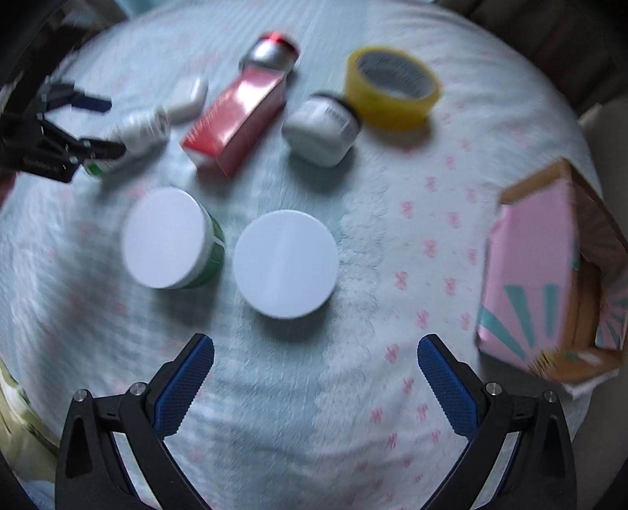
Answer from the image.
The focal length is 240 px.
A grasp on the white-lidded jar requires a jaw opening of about 6.8 cm.
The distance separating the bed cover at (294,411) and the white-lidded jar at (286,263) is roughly 12.3 cm.
